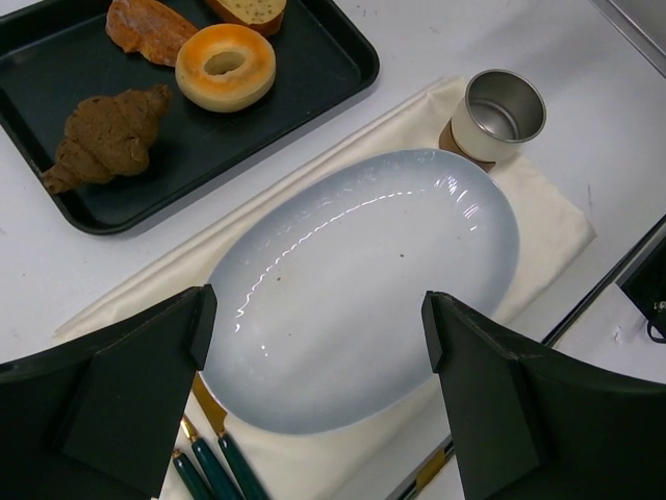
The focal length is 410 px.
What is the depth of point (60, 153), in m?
0.324
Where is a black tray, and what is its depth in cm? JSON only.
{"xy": [58, 56], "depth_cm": 39.5}
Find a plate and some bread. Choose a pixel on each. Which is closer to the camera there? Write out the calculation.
Plate: pixel (317, 346), depth ≈ 35.3 cm
Bread: pixel (262, 16), depth ≈ 42.1 cm
Depths: 35.3 < 42.1
Answer: plate
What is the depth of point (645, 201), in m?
0.470
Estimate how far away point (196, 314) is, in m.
0.138
